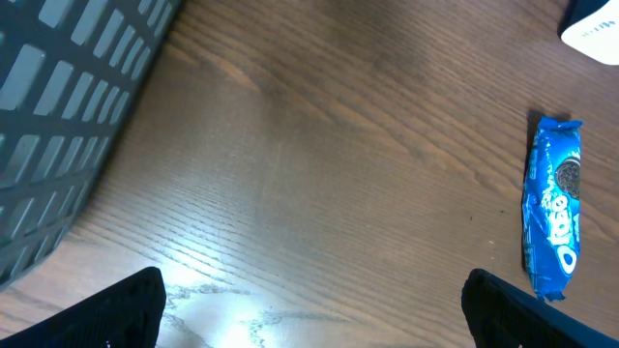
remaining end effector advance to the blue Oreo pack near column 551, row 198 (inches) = 8.5
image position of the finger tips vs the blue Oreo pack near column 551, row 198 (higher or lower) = lower
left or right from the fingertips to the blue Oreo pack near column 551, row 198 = right
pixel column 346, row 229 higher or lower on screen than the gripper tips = higher
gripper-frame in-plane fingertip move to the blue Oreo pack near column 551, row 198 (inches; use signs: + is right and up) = 10.1, -3.8
